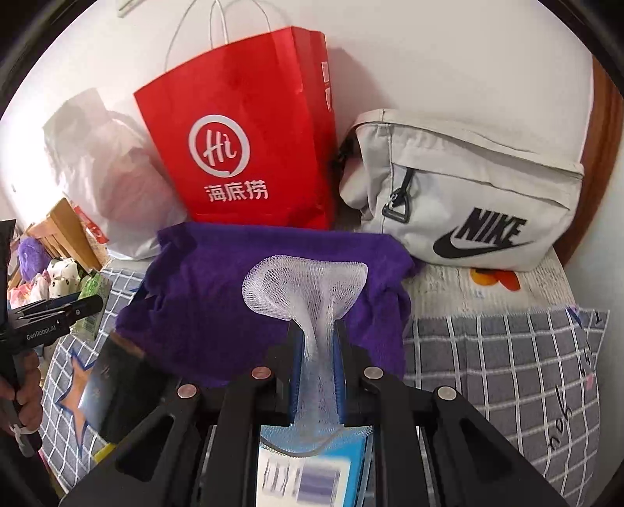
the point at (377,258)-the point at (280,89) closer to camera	The point at (280,89).
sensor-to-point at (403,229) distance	0.258 m.
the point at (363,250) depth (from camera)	0.279 m.
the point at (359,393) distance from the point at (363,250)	0.222 m.
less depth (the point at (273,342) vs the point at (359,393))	The point at (359,393).
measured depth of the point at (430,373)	0.197 m.
